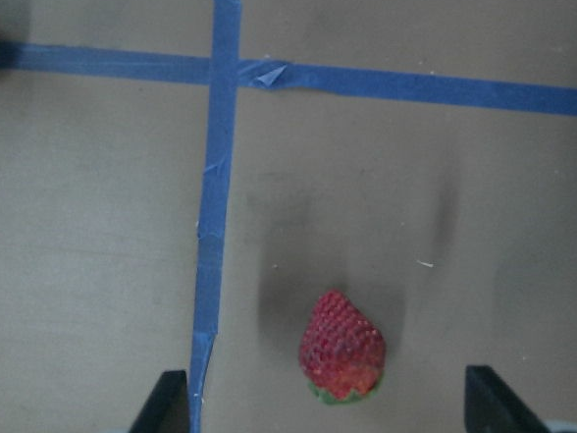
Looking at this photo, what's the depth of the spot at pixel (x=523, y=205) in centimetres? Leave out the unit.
17.5
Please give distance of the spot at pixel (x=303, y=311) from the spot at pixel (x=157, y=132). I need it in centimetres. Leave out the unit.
9.0
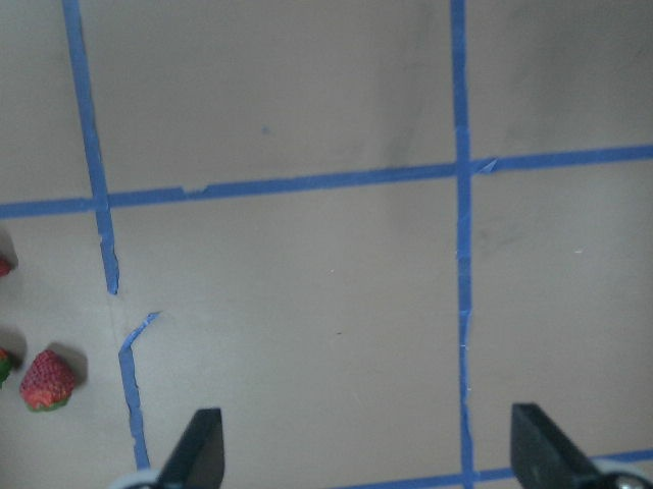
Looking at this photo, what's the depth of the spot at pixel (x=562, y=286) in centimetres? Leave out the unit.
34.4
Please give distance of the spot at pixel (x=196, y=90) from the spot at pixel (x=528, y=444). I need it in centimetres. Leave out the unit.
27.0
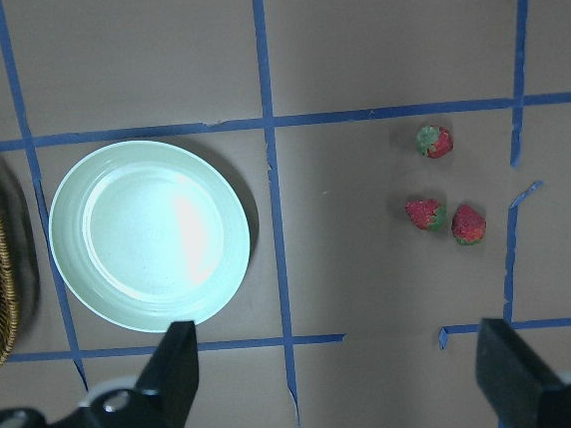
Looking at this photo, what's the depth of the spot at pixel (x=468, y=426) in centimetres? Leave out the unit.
52.8
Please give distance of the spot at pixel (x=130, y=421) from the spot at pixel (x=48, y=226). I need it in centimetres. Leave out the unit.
45.0
